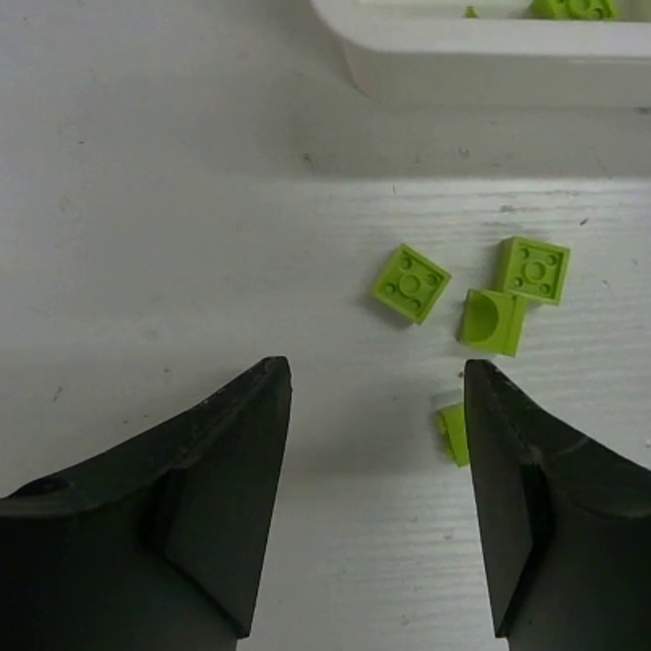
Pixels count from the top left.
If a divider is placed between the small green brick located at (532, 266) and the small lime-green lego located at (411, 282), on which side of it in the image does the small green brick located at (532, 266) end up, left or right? right
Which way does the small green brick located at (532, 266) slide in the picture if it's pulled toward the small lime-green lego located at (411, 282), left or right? left
